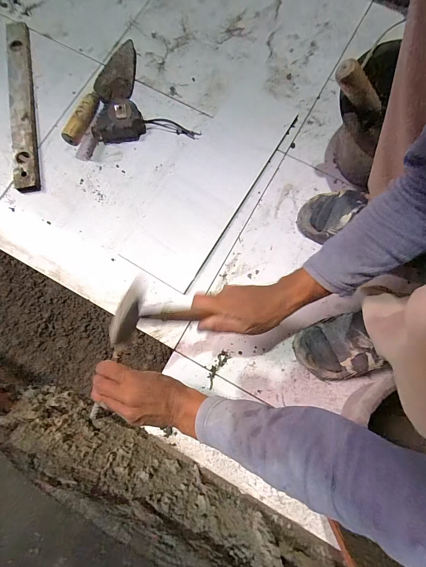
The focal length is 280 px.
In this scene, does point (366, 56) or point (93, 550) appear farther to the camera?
point (366, 56)

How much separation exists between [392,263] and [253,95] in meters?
0.540

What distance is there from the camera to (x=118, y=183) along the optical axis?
24.98 inches

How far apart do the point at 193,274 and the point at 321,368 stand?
314mm

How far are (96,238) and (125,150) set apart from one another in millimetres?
223

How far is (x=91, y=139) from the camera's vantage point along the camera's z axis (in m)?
0.658

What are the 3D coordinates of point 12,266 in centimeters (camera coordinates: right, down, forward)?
(-43.3, -3.6, 60.8)

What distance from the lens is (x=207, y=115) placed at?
67.1 cm

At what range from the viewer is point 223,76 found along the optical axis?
0.684 meters

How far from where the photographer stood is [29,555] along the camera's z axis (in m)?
0.221

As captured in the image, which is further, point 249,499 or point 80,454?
point 249,499

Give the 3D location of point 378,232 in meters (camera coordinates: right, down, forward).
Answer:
(0.207, -0.064, 0.353)

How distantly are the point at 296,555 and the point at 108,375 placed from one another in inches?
17.49

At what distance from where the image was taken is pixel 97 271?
59.6 centimetres

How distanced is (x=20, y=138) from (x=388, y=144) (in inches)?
29.28

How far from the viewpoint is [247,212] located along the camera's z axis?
0.622 m

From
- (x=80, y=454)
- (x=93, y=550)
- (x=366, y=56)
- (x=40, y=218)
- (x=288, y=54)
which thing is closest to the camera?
(x=93, y=550)

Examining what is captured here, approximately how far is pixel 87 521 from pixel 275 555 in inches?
11.91

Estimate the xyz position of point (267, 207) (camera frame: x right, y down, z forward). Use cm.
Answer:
(12.1, -17.0, 62.5)

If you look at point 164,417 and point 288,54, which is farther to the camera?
point 288,54

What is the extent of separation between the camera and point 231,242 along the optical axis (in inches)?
23.87

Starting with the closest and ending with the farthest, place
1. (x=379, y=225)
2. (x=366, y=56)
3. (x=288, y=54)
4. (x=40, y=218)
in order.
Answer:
(x=379, y=225), (x=366, y=56), (x=40, y=218), (x=288, y=54)

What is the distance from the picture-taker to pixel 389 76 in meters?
0.570
